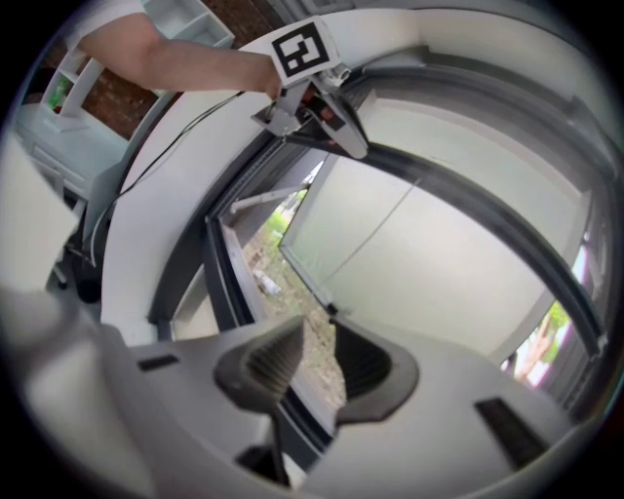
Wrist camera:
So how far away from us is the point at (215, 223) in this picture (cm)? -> 38.8 cm
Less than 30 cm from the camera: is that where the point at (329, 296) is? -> No
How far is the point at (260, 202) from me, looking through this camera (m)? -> 0.475 m
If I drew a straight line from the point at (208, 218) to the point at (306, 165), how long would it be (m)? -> 0.406 m
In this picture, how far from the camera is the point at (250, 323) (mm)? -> 212 mm
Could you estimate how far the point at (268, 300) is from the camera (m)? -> 1.871 m
